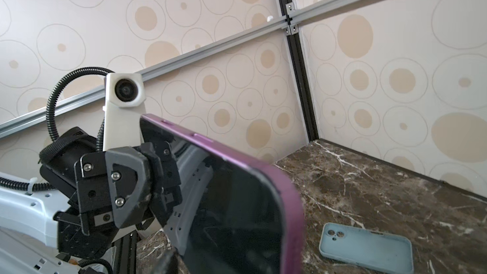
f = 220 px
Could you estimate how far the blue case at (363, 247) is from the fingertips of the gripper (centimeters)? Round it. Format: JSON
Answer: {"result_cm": 45}
